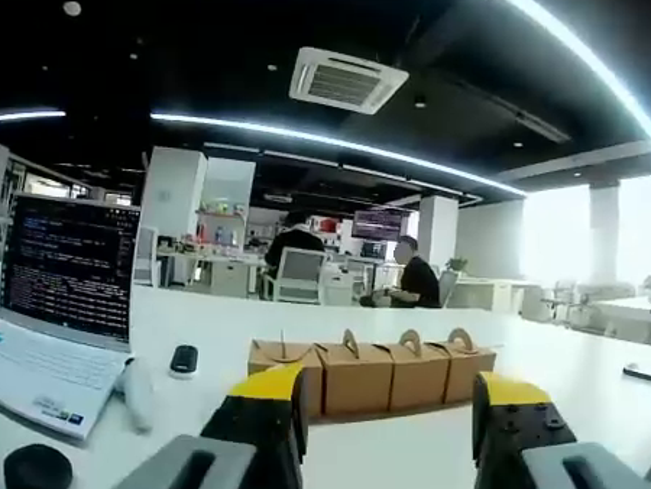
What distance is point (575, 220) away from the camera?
3733 mm

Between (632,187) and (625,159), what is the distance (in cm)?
50.7

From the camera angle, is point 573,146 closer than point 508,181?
Yes

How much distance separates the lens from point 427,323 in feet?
3.47

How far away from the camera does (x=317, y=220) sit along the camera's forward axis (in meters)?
5.59

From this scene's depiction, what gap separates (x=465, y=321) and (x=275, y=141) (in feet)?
14.70

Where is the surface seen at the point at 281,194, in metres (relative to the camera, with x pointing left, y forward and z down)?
(0.871, 5.838, -0.952)

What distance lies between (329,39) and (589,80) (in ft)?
8.57

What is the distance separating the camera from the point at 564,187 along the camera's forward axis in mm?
3955

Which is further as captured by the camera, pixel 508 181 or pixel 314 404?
pixel 508 181

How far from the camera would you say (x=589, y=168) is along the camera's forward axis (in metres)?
3.23

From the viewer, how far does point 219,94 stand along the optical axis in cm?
337.1

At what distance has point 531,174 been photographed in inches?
157.56

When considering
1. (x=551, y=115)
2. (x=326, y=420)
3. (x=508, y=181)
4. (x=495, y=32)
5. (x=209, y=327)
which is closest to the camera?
(x=326, y=420)

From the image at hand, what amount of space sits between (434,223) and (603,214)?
10.356 ft

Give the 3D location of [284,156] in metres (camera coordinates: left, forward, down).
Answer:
(0.773, 5.292, -1.546)

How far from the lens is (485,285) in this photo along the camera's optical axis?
13.600ft

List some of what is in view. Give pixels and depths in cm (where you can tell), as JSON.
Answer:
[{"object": "white table", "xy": [388, 485], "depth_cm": 23.2}, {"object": "open laptop", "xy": [48, 311]}, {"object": "mouse", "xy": [181, 359], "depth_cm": 46.5}, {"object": "black puck", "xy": [36, 479]}]
